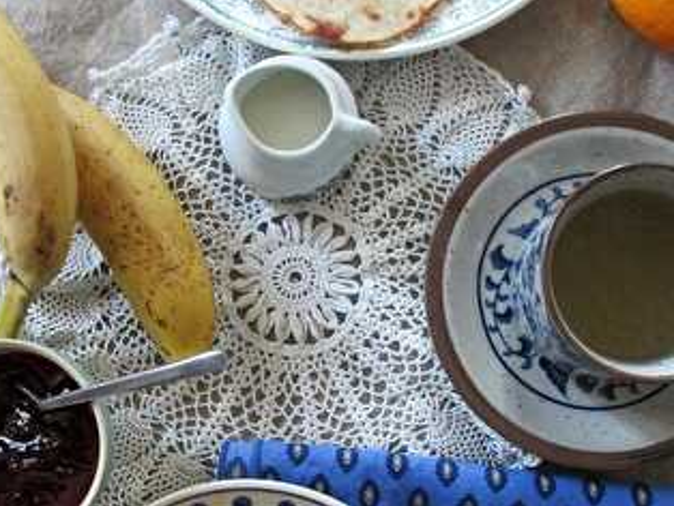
- how far away is the white ceramic creamer at column 290, row 125 from the white lace doily at column 286, row 271
(A) 51 mm (B) 73 mm (C) 36 mm
- (B)
- What's the grasp width for the white ceramic creamer?
(A) 35 mm (B) 73 mm
- (B)
- What's the length of the vector from the spoon in jam at column 138, row 380 to the dark jam in bowl at column 9, row 442?
(A) 116 mm (B) 65 mm (C) 37 mm (D) 206 mm
- (B)
